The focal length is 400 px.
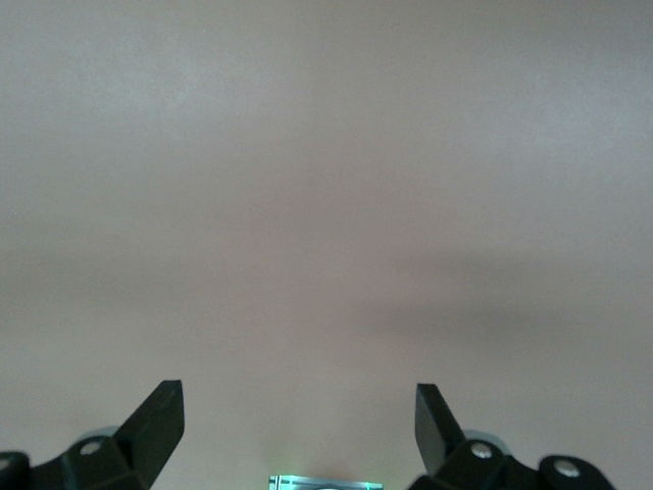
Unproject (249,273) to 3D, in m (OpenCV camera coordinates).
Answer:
(-0.118, 0.039, 0.586)

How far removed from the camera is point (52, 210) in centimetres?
56.5

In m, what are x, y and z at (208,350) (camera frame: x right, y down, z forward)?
(-0.189, 0.163, 0.616)

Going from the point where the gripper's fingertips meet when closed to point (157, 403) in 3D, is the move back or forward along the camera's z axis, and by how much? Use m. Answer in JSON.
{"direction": "back", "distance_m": 0.034}

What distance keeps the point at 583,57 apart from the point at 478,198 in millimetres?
223

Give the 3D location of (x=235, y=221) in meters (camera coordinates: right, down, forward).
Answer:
(-0.135, -0.037, 0.568)

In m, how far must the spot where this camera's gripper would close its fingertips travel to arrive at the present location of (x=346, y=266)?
0.423

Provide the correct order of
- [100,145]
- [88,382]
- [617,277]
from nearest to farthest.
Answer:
[100,145], [617,277], [88,382]

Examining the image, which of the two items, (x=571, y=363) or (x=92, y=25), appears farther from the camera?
(x=571, y=363)

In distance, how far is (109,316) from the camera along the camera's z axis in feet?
1.979

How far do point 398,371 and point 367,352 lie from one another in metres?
0.059

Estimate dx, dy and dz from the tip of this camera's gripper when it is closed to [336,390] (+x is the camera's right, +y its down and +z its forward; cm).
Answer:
(2.2, 17.1, 46.9)

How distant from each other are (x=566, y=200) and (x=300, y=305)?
41.5 cm

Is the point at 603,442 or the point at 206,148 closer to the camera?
the point at 206,148

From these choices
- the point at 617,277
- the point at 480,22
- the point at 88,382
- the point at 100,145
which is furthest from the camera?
the point at 88,382

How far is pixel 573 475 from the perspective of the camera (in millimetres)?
92

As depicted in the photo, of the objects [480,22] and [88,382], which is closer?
[480,22]

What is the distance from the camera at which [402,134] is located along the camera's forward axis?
53.9cm

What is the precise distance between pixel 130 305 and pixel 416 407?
562mm

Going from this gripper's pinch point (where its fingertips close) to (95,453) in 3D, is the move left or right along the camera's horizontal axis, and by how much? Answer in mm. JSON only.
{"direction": "left", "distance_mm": 51}

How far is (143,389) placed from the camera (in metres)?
0.633

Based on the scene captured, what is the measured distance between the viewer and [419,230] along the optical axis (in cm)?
57.1

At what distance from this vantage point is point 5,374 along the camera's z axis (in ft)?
2.055

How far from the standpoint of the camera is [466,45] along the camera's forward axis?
51.2 cm

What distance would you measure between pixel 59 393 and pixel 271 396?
34.5 centimetres

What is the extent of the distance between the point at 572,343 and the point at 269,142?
0.554 metres

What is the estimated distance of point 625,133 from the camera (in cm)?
53.7
